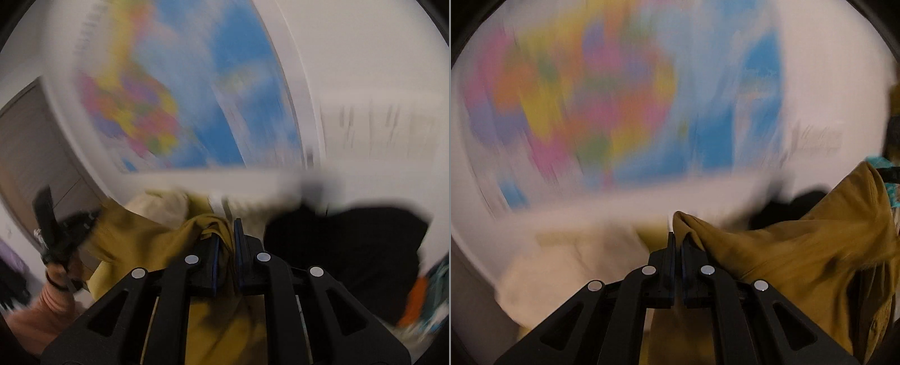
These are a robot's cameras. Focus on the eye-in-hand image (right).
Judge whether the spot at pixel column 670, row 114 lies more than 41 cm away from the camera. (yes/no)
no
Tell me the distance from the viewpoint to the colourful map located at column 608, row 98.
24.9 cm
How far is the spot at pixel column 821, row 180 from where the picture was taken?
41.3 cm
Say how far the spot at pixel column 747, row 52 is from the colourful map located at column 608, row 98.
26.9 cm
